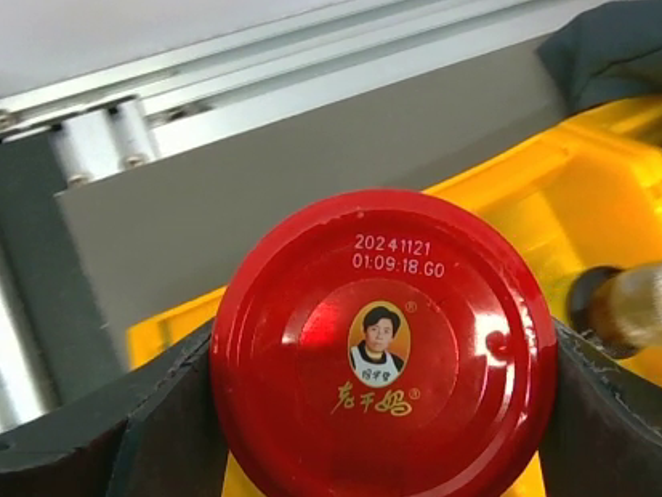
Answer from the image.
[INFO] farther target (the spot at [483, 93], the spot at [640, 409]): the spot at [483, 93]
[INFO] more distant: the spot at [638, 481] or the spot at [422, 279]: the spot at [422, 279]
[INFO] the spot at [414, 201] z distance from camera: 4.6 in
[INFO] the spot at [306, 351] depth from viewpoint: 4.6 in
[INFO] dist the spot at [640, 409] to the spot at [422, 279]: 1.7 in
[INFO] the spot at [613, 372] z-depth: 4.0 in
